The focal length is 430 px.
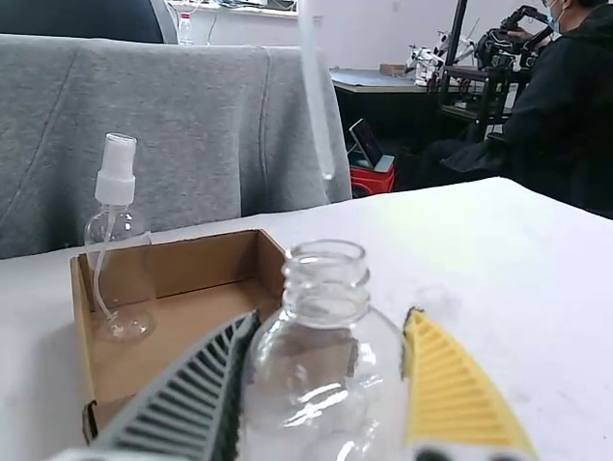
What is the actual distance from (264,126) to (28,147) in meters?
0.262

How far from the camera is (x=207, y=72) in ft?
1.627

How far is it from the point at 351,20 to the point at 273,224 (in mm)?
2823

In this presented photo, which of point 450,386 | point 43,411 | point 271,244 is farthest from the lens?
point 271,244

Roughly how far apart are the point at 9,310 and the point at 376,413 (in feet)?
1.403

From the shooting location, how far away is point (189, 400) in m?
0.087

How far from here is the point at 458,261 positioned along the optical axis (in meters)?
0.514

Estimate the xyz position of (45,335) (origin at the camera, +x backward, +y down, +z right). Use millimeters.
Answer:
(-381, 92, -227)

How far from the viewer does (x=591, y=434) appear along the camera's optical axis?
1.001ft

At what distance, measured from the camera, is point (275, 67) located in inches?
21.20

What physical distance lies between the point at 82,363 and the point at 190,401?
0.234m

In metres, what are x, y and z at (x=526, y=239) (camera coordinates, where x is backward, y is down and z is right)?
(-0.573, 0.011, 0.289)

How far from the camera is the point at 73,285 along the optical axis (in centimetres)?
35.1

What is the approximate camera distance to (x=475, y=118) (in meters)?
2.098

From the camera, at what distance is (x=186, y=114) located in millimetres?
504

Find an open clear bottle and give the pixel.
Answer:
(325, 337)

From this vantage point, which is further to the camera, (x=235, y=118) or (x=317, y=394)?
(x=235, y=118)

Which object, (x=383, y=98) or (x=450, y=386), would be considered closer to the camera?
(x=450, y=386)
